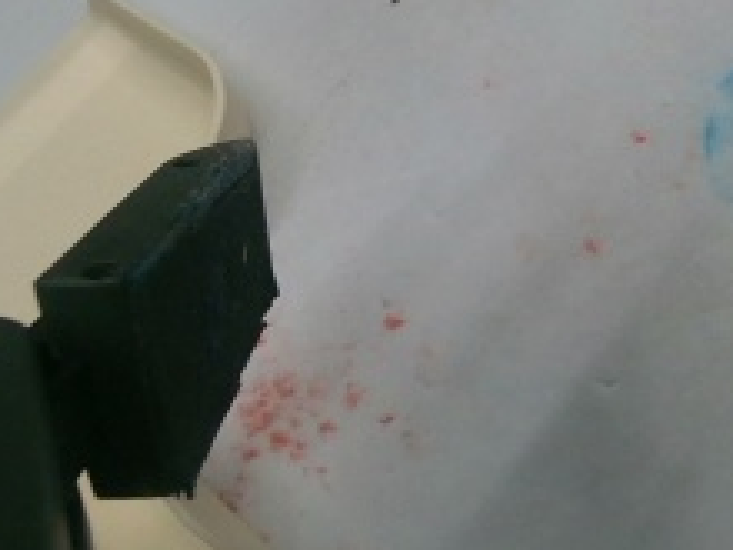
the spot at (x=538, y=538) z distance from camera (centimeters): 13.0
Euclidean distance the spot at (x=538, y=538) to the spot at (x=458, y=431) (centimeters): 2.5
the spot at (x=408, y=25) depth estimate (centimeters): 19.6
far object the spot at (x=628, y=48) vs the spot at (x=458, y=431): spot at (x=628, y=48)
the spot at (x=354, y=251) depth from viewpoint (centimeters): 17.1
the spot at (x=704, y=291) depth (centimeters): 13.7
3D dist the spot at (x=704, y=291) to the spot at (x=521, y=58) (centimeters): 7.7
